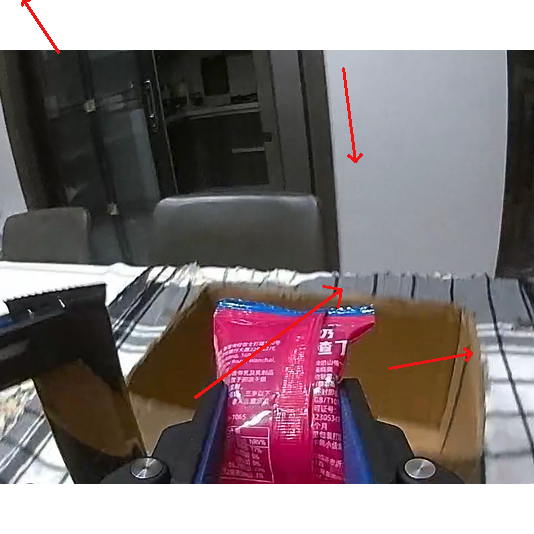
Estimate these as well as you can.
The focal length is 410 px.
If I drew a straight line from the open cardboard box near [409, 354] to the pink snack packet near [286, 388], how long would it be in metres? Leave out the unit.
0.250
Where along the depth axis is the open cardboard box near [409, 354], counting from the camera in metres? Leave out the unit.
0.328
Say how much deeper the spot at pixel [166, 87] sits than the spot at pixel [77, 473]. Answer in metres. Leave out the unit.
3.485
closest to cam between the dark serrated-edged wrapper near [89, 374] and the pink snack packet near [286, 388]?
pink snack packet
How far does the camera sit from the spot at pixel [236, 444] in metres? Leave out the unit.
0.104
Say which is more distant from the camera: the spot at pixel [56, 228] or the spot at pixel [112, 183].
spot at pixel [112, 183]
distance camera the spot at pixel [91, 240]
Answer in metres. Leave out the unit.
0.876
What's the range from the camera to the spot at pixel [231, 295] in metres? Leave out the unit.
0.361
